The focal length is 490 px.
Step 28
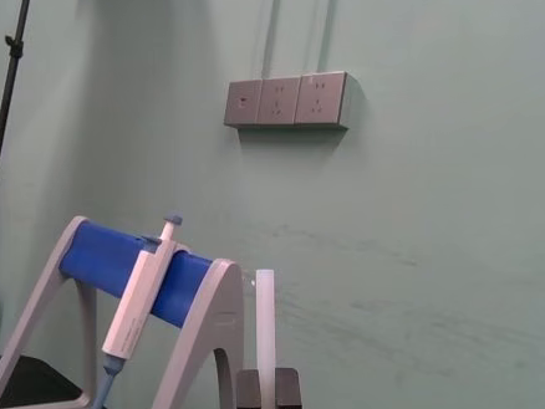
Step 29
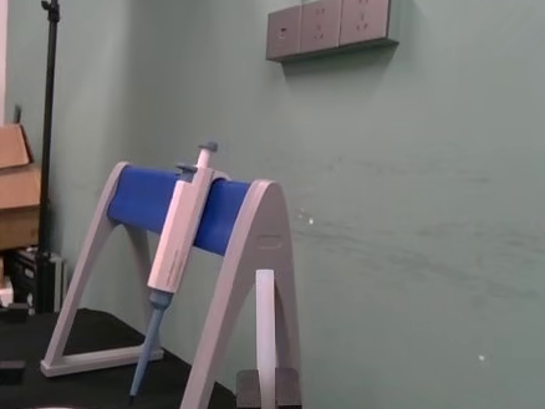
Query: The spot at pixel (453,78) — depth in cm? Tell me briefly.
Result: It's about 69.4 centimetres away.
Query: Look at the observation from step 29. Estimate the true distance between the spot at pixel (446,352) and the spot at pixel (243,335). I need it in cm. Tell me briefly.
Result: About 43.2 centimetres apart.
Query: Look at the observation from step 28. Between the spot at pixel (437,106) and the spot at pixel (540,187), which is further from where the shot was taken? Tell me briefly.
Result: The more distant is the spot at pixel (437,106).
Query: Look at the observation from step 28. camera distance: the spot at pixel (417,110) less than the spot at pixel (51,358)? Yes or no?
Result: yes
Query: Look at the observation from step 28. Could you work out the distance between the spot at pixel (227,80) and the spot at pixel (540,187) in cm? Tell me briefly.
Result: It's about 62.7 centimetres.
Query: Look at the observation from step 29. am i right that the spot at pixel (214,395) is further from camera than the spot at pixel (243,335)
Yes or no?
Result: no
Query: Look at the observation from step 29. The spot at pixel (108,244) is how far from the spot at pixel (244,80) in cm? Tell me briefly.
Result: Estimated: 79.8 centimetres.
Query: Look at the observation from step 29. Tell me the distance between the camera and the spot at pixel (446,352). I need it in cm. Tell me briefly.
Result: 69.2 centimetres or so.
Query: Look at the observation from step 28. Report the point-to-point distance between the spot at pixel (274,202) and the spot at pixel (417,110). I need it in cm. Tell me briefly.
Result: approx 29.4 centimetres
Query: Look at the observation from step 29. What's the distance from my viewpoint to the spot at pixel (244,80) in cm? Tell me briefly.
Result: Estimated at 101.5 centimetres.
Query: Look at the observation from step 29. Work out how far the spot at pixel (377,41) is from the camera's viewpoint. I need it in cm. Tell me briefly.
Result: I'd estimate 75.2 centimetres.
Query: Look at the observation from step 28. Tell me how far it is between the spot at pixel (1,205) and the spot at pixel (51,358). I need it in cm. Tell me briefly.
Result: Around 62.5 centimetres.
